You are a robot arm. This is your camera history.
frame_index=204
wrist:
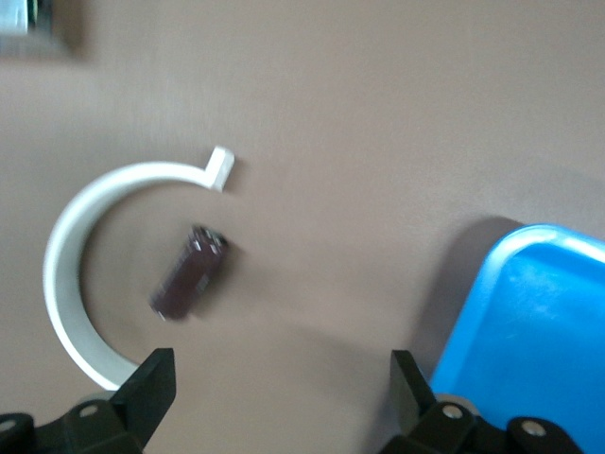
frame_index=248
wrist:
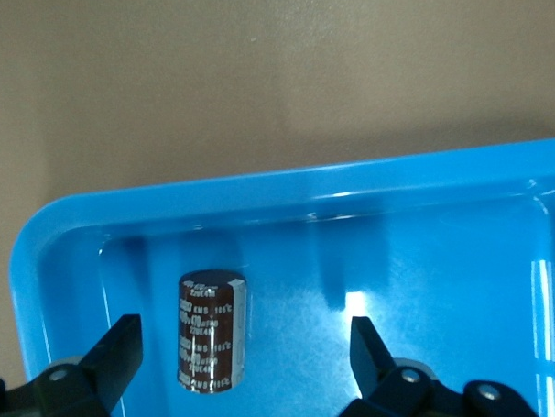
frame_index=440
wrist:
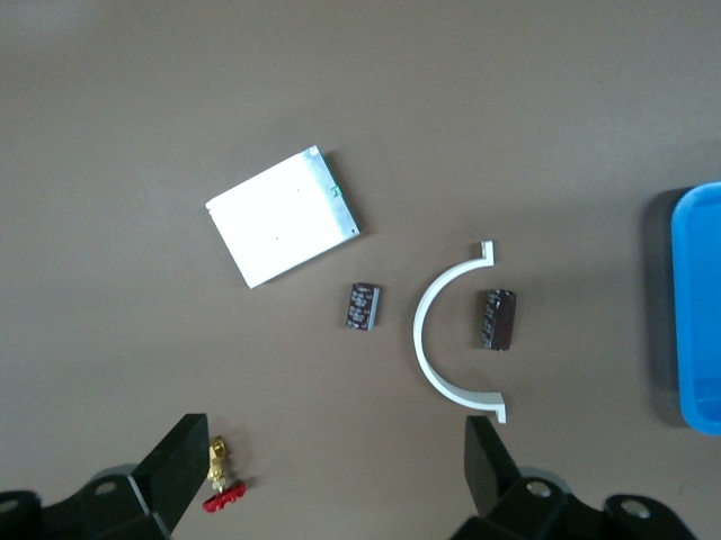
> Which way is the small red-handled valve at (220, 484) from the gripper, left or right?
left
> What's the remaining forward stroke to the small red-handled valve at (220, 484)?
about 335 millimetres
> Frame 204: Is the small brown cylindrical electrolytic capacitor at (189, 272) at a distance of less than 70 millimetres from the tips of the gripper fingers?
no
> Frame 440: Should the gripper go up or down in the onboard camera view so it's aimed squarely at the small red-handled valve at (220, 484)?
down
